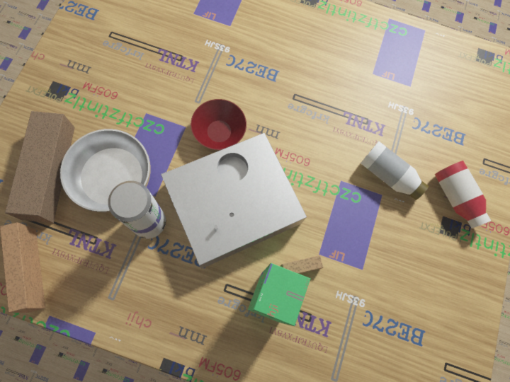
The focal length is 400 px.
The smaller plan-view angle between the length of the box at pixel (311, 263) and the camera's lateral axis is 13°.
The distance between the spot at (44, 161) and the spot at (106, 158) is 3.6 inches.
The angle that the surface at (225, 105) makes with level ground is 50°.
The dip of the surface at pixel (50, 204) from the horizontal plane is 90°.
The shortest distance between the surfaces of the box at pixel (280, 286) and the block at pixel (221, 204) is 1.7 inches.
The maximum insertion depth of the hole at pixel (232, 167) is 0.7 inches.
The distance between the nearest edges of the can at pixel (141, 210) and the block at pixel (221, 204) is 0.8 inches.
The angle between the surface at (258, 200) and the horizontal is 0°.
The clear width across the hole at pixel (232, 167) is 1.9 inches.
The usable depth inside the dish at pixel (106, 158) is 1.3 inches.
